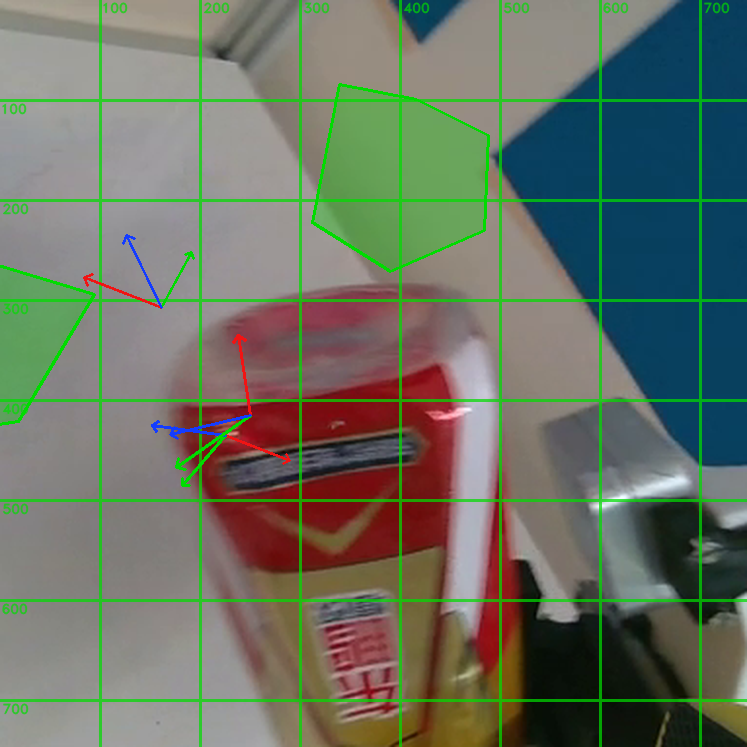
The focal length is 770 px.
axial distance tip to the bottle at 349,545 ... 5.5 cm
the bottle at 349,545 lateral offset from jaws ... Right by 1.5 cm
